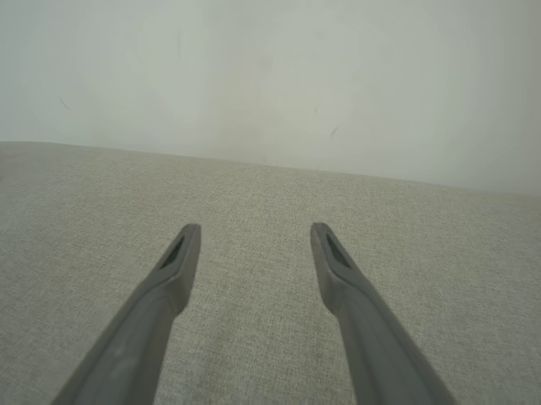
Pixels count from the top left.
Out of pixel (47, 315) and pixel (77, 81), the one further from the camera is pixel (77, 81).
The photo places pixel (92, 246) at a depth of 7.9 inches.
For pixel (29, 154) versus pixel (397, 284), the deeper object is pixel (29, 154).
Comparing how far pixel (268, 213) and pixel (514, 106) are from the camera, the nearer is pixel (268, 213).
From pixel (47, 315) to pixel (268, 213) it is 6.4 inches.
